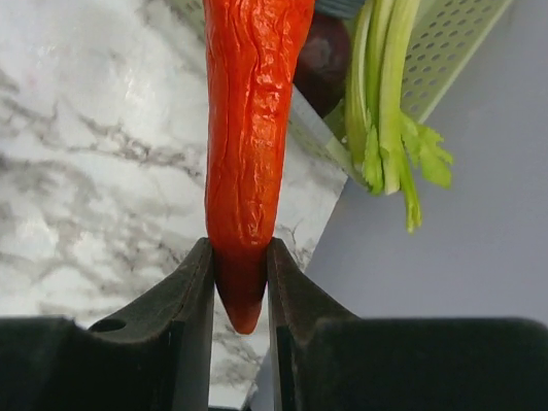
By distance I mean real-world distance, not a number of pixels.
Operator: I'd like to know the distance between the spot at pixel x=123, y=328 and the spot at pixel x=263, y=111. Roughly is fine.
Robot: ~77 millimeters.
Operator: depth of the spot at pixel x=82, y=309 relative to the spot at pixel x=263, y=111, how much more
Roughly is fine.
Robot: ~188 millimeters.
Operator: Say the depth of the spot at pixel x=355, y=48. Roughly is fine.
Robot: ~315 millimeters.
Operator: the spot at pixel x=123, y=328 vs the spot at pixel x=143, y=26, which is further away
Robot: The spot at pixel x=143, y=26.
Operator: Estimate the distance from the camera to the spot at pixel x=156, y=58. Roughly is fine.
Robot: ~292 millimeters.
Operator: Depth of the spot at pixel x=95, y=278 from the viewer? Roughly is fine.
Robot: ~311 millimeters.
